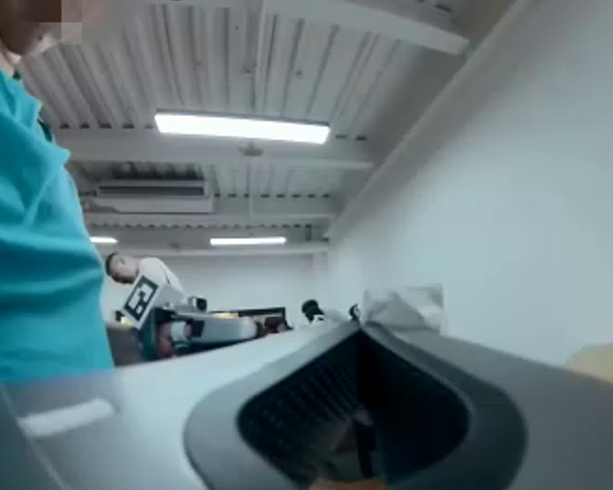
Where along the depth axis is pixel (211,36), counting from the camera?
about 1.6 metres

how far apart pixel (379,161) and pixel (353,161)
about 0.3 metres

farther from camera: pixel (379,161) than pixel (164,94)? Return a boolean.
true

Depth to pixel (313,71), please.
about 1.9 metres

